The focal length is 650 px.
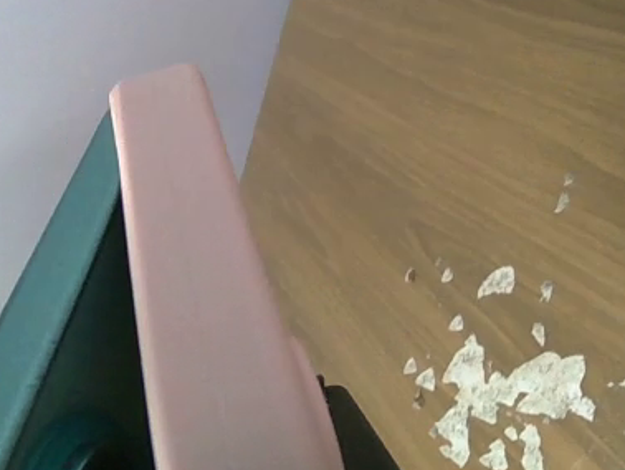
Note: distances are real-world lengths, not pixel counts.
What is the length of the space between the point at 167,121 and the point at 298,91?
524 mm

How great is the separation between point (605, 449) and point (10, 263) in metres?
0.651

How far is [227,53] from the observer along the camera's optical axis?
0.700 meters

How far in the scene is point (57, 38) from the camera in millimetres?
638

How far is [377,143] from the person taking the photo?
1.462ft

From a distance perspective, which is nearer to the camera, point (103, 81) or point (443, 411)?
point (443, 411)

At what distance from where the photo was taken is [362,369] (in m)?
0.420

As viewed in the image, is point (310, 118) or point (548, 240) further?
point (310, 118)

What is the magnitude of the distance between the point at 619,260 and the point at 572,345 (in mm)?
40

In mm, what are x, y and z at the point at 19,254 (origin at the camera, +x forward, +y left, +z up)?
(717, 332, -21)

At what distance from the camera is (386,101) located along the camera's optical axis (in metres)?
0.442

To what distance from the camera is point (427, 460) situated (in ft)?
1.147

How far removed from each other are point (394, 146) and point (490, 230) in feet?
0.378

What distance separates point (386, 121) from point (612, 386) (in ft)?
0.774

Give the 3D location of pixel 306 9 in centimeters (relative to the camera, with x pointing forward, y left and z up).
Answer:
(60.3, 0.6, 21.4)

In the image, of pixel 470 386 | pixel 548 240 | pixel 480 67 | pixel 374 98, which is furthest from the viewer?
pixel 374 98

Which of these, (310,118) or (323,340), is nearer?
(323,340)

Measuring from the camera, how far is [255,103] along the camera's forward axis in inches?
28.84

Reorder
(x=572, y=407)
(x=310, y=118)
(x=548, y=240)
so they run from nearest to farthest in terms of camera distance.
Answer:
1. (x=572, y=407)
2. (x=548, y=240)
3. (x=310, y=118)

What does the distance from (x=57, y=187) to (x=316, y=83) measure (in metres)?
0.330

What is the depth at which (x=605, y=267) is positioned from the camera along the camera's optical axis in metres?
0.266

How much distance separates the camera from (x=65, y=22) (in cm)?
63.4

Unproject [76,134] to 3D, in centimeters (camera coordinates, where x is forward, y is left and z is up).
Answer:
(68.2, 25.5, 10.8)
